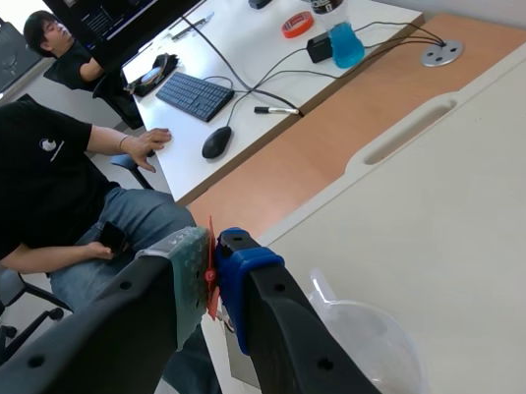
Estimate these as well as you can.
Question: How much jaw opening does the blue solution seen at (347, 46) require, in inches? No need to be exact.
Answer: 2

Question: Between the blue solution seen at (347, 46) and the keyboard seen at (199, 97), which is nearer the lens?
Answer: blue solution

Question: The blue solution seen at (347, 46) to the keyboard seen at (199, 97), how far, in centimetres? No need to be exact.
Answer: 47

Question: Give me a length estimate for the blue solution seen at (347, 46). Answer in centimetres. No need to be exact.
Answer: 9

